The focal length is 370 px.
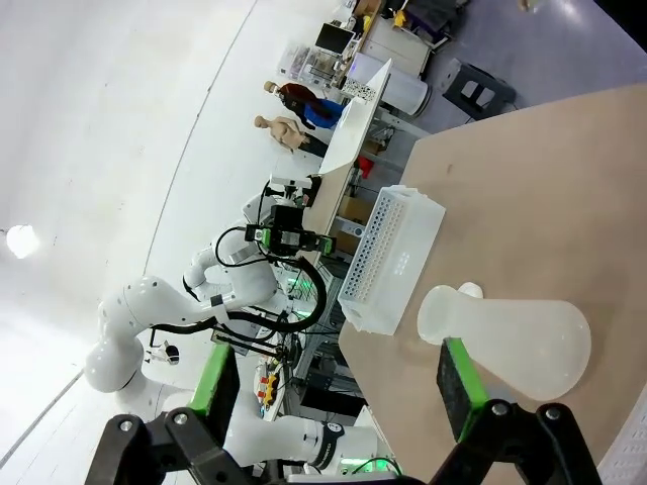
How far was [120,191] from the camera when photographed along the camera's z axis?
3.88 metres

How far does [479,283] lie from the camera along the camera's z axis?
0.49 meters

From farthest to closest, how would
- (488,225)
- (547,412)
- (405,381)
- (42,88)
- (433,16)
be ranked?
1. (42,88)
2. (433,16)
3. (405,381)
4. (488,225)
5. (547,412)

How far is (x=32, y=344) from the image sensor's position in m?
3.19

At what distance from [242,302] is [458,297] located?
0.58 m

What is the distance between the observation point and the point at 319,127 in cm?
396.4

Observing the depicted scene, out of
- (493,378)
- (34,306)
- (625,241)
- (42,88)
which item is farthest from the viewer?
(34,306)

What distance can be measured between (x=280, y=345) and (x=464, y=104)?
187.5 cm

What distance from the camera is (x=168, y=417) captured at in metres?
0.09

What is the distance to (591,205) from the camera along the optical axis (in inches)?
13.02

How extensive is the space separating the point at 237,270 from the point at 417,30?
3.53m

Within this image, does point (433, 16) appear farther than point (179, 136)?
No

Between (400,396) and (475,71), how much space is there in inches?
74.73

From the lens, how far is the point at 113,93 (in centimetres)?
361.7

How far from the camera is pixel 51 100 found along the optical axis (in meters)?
3.39

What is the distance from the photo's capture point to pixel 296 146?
416.0 centimetres

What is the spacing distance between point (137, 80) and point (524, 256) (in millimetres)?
4553

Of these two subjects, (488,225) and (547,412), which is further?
(488,225)

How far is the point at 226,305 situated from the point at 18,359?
12.853 ft

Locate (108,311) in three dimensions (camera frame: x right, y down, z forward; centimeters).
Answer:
(-45.8, 13.6, 66.9)

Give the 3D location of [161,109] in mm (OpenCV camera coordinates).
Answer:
(-1945, -1613, 3803)

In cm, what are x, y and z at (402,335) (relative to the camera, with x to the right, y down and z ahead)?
(14.0, 16.4, 65.2)

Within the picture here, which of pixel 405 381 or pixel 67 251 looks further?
pixel 67 251
